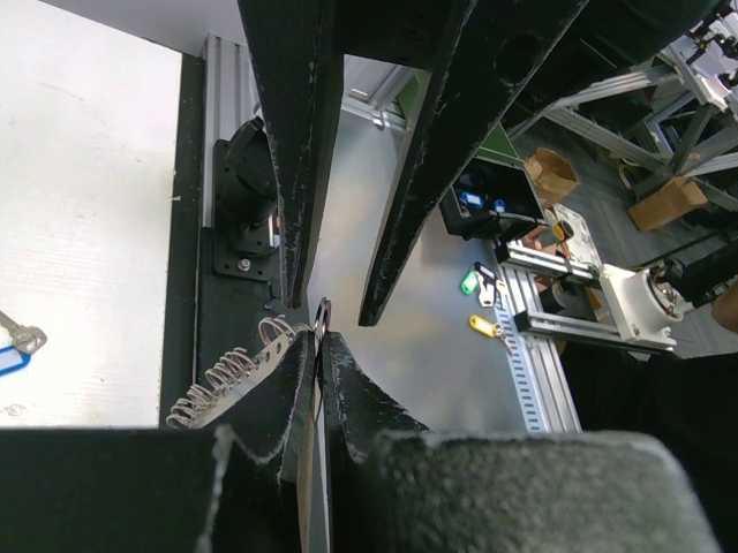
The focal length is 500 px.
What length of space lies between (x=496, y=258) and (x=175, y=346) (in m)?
0.563

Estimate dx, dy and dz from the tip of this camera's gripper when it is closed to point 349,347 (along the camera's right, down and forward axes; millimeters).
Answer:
(-10, 65, 453)

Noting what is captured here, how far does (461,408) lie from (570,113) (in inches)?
110.90

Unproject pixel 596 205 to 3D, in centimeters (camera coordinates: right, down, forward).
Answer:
(144.0, -45.0, 330.1)

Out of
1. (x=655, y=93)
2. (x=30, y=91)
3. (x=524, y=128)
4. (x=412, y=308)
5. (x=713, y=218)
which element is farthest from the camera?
(x=713, y=218)

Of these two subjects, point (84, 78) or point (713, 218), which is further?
point (713, 218)

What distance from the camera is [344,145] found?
2.526 ft

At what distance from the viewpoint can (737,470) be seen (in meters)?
0.816

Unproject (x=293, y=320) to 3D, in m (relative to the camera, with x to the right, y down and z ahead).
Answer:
(-0.088, 0.051, 0.570)

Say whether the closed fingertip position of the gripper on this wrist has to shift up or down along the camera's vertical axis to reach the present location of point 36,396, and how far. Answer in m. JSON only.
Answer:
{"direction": "down", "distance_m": 0.080}

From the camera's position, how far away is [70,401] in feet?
1.314

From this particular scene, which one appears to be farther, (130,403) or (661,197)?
(661,197)

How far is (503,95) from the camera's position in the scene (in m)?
0.102

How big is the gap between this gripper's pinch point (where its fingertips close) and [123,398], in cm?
35.6

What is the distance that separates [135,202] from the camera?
1.717ft

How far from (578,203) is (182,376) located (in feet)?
10.173

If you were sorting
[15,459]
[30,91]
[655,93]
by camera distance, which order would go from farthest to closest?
[655,93] > [30,91] > [15,459]

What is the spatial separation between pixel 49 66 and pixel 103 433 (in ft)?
2.180

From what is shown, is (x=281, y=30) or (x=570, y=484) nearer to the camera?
(x=570, y=484)

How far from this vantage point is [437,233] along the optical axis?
803mm

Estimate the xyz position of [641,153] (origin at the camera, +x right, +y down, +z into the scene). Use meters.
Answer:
(1.822, -0.823, 3.502)

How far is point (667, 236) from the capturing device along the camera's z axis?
3745 millimetres

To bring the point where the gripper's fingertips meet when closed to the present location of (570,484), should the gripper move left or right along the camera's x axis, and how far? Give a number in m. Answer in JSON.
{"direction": "right", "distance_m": 0.027}

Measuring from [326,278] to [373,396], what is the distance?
1.765ft

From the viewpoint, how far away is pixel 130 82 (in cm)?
59.6

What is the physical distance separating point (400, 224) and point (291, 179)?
0.028m

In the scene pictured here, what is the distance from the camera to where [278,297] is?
570 millimetres
